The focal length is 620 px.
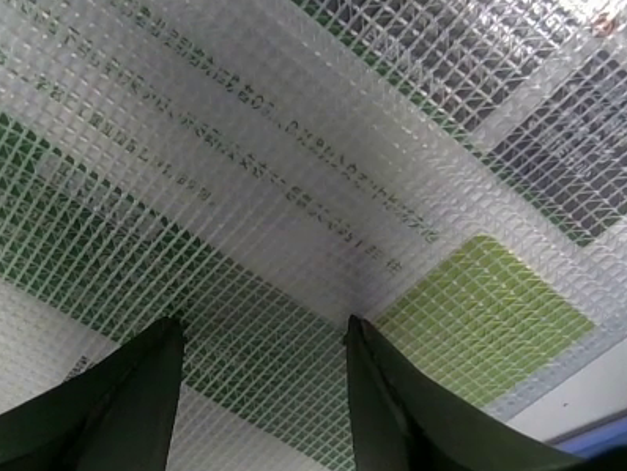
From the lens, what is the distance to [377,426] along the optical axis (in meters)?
0.10

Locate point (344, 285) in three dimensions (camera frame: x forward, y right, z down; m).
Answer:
(0.140, 0.007, 0.012)

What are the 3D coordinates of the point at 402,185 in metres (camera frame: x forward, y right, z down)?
(0.128, 0.018, -0.010)

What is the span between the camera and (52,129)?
12.1cm

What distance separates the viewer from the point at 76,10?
11.0cm

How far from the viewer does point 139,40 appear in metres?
0.11

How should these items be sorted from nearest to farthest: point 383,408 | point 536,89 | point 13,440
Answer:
point 13,440
point 383,408
point 536,89

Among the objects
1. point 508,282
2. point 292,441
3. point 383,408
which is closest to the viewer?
point 383,408

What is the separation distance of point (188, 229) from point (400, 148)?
4.8 cm

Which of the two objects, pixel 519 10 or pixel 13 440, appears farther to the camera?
pixel 519 10

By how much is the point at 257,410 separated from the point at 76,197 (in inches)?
2.85

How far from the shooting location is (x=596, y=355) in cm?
15.4

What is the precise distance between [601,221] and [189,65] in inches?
3.62

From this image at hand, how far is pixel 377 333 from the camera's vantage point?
0.13 meters

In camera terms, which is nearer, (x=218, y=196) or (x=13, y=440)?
(x=13, y=440)

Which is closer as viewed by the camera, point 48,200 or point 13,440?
point 13,440

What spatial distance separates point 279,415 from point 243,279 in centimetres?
4.5

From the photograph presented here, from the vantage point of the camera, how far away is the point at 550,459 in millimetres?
71

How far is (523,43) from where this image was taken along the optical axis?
115 millimetres

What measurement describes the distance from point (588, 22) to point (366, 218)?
54mm

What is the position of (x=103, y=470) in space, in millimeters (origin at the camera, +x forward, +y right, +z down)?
(84, -30, 33)

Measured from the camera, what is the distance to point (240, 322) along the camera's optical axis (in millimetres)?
145
